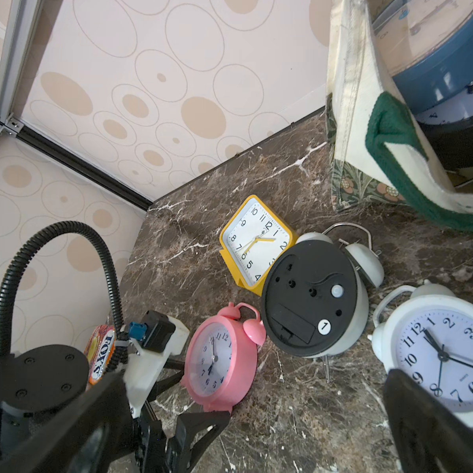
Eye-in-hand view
(1) Considering the canvas bag seen at (385, 164) and the pink alarm clock seen at (221, 353), which is closer to the gripper's fingertip position?
Solution: the canvas bag
(2) If the robot picked up the pink alarm clock seen at (221, 353), which horizontal direction would it need to carry it to reach the white clock seen at (440, 340)?
Solution: right
(3) To drag the canvas bag seen at (385, 164) across to the white clock seen at (440, 340), does it go up or down in the image?
Solution: down
(4) Would you say the pink alarm clock seen at (221, 353) is closer to the viewer than the white clock seen at (440, 340), or farther from the viewer?
Solution: farther
